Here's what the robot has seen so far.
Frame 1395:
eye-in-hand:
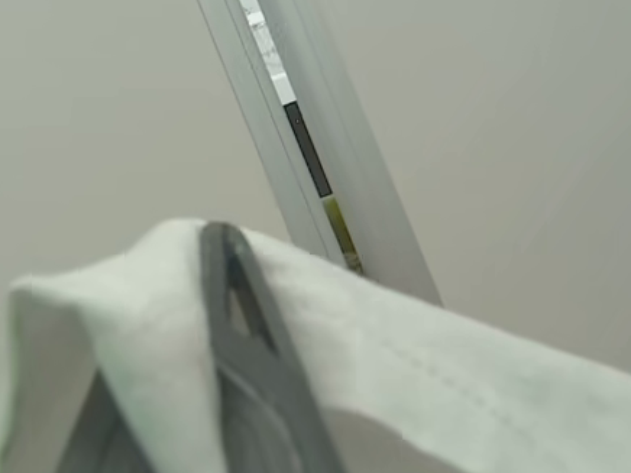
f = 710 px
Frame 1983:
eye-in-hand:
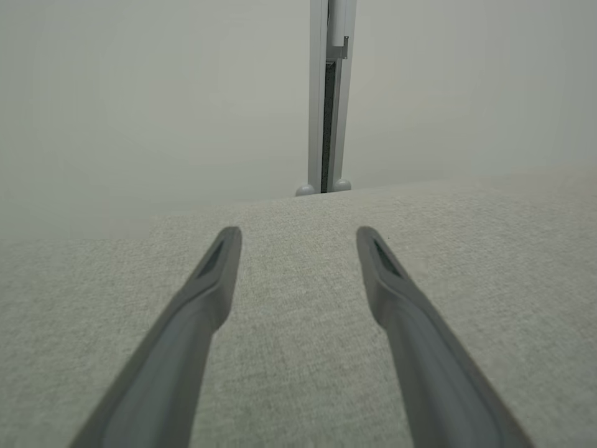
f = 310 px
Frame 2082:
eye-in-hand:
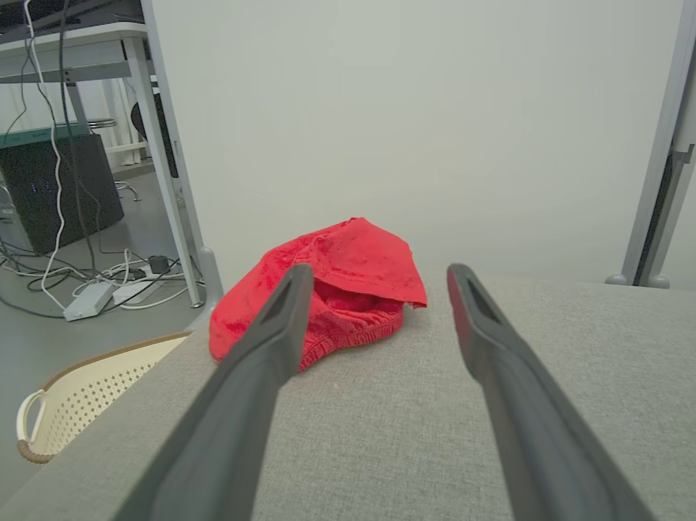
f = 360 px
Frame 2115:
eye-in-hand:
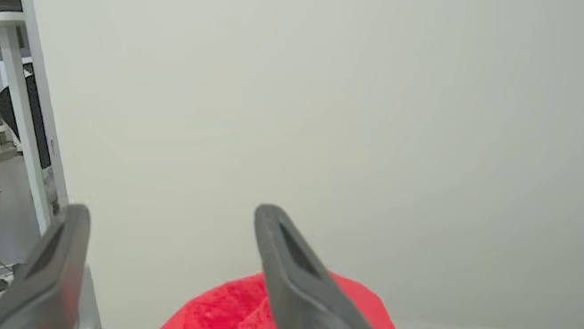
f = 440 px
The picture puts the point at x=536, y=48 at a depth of 637 millimeters.
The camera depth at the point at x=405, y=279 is 744 millimeters.
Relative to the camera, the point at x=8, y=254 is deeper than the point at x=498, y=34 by 682 millimeters.
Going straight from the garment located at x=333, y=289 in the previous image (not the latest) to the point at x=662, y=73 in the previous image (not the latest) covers 658 millimeters.
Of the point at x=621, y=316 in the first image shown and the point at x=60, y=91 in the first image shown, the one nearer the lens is the point at x=60, y=91 in the first image shown.
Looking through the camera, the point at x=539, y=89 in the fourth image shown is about 648 millimeters away.
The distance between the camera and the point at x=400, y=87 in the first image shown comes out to 461 millimeters.
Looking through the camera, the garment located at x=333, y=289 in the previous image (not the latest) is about 329 millimeters away.
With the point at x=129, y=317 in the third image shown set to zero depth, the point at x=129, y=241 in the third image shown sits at 427 millimeters.
